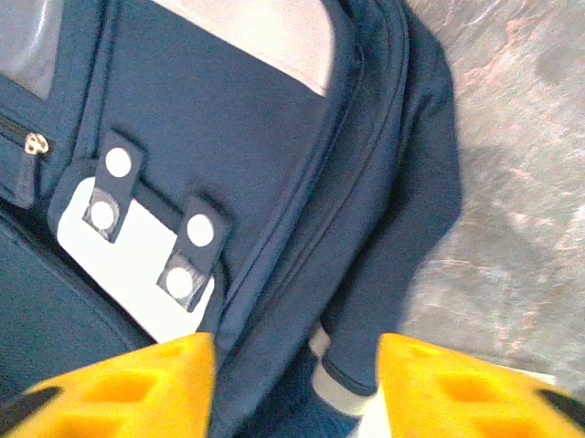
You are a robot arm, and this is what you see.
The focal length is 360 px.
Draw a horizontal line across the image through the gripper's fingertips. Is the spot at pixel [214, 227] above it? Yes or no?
yes
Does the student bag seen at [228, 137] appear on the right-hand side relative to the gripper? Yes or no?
no
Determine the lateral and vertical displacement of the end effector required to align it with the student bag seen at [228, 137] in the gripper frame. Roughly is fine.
left by 0.03 meters; up by 0.04 meters
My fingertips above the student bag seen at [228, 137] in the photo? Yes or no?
no
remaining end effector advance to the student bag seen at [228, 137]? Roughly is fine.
0.09 meters
